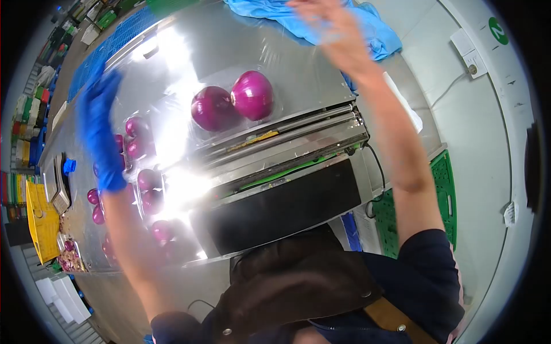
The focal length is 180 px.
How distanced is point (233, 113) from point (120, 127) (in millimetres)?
556

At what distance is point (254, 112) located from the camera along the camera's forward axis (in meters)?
0.300

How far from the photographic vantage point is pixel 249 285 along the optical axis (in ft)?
0.759

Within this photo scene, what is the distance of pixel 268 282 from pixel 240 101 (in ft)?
0.979

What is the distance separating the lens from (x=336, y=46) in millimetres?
157

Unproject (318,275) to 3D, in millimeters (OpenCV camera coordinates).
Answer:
(71, 156, 217)

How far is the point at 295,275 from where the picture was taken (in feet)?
0.753

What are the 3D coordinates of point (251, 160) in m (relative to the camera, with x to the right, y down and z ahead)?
(-0.037, -0.015, 0.362)

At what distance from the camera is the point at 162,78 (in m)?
0.531

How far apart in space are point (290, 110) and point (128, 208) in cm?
58.9

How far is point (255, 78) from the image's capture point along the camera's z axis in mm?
286

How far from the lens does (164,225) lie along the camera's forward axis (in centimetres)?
47.5

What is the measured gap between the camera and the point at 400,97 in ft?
1.679

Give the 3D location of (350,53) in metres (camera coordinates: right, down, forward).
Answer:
(0.094, -0.134, 0.157)

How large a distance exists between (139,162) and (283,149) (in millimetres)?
535

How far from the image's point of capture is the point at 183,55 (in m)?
0.519
